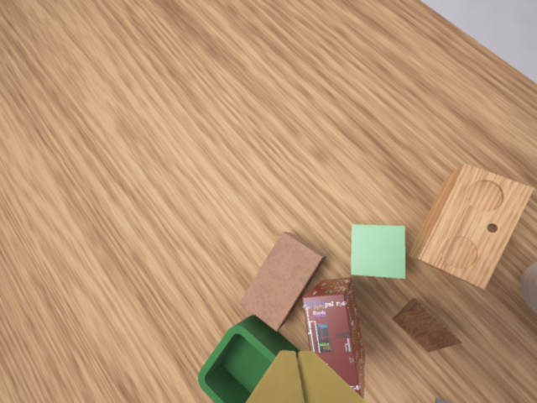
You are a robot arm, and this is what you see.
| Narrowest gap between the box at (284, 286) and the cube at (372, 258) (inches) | 1.1 in |
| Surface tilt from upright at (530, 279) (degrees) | 5 degrees |
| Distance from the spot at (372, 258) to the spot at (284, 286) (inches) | 3.5 in |
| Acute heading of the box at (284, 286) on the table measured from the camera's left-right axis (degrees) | 57 degrees |
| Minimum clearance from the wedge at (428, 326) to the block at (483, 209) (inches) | 1.4 in |
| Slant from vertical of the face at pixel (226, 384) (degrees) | 0 degrees |
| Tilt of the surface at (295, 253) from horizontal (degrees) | 0 degrees |
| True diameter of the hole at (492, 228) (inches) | 0.3 in |
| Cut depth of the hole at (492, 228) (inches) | 0.5 in |
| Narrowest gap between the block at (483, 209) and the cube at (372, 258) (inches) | 0.3 in |
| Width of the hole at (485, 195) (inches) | 1.0 in |
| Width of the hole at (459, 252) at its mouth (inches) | 1.0 in |
